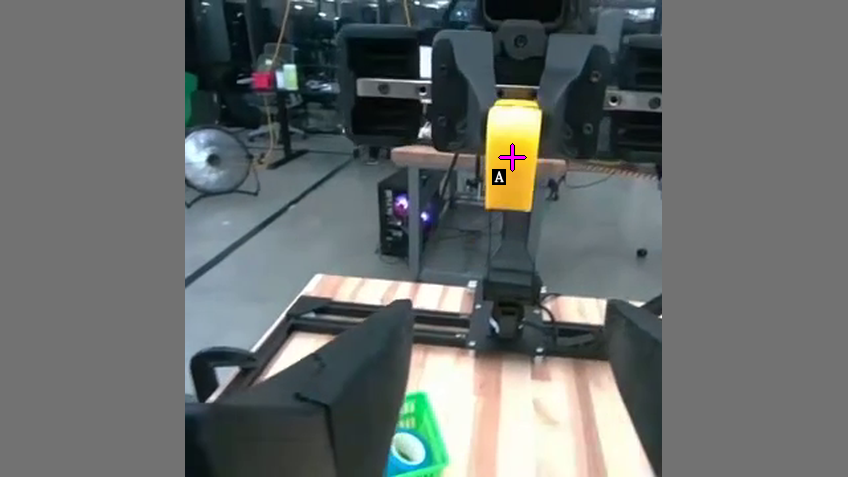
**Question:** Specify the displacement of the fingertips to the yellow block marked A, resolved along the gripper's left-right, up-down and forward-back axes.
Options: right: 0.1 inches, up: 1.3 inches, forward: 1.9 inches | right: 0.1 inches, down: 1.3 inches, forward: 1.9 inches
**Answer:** right: 0.1 inches, up: 1.3 inches, forward: 1.9 inches

